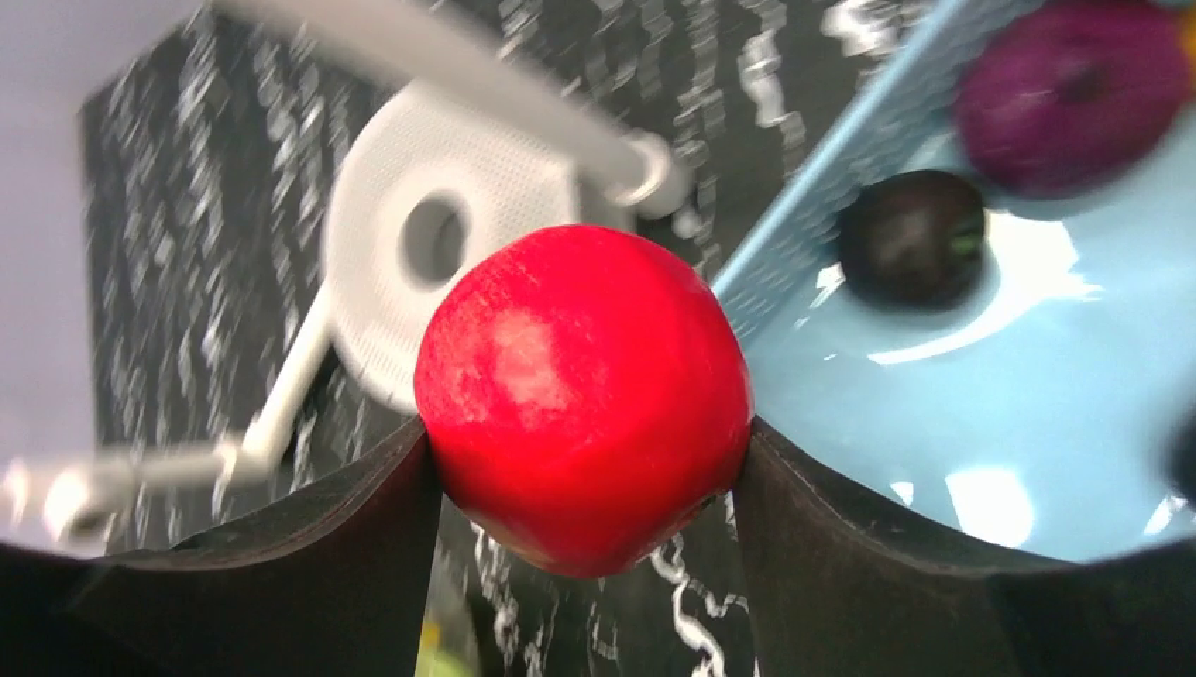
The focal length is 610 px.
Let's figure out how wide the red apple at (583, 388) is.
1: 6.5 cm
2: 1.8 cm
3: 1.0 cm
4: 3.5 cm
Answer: 1
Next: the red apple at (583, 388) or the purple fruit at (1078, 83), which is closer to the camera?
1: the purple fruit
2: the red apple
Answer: 2
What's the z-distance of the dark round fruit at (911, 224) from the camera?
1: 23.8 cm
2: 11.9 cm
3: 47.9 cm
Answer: 1
